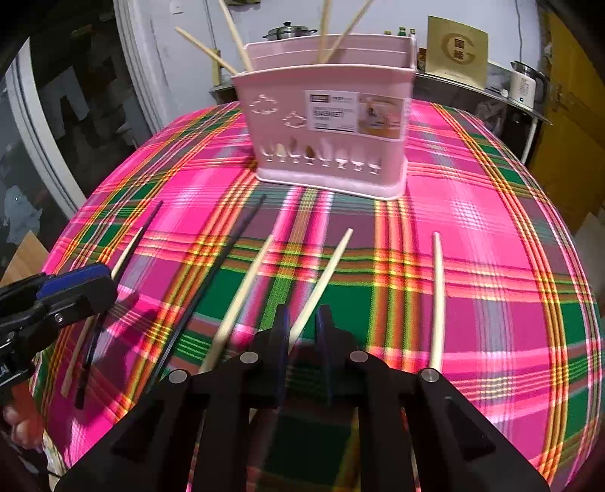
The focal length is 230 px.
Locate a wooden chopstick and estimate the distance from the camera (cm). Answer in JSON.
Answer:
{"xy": [325, 273], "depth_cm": 14.7}

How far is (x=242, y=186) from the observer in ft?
0.723

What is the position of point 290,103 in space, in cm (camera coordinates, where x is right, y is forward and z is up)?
(-0.8, 15.2, 11.5)

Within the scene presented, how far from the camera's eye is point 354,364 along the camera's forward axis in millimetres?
73

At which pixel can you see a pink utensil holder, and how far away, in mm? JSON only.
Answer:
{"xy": [329, 125], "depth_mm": 156}

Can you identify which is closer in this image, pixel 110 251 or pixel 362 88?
pixel 362 88

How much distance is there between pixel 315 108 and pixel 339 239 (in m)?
0.099

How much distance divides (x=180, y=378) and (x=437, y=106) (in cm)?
59.4

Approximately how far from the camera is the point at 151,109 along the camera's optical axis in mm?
847

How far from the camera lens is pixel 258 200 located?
0.200 metres

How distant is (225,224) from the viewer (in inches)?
7.45

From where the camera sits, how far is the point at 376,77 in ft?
0.365

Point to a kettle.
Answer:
(526,85)

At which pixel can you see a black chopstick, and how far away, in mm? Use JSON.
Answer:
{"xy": [223, 257], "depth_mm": 165}

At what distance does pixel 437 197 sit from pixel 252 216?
16.4 cm

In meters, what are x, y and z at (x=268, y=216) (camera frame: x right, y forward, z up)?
(-0.026, 0.186, 0.030)

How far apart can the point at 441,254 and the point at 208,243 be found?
0.177 meters

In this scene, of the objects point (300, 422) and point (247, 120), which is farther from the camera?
point (247, 120)

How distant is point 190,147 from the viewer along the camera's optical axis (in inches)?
12.94

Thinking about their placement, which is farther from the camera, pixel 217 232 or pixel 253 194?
pixel 253 194

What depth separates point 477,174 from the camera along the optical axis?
198 mm
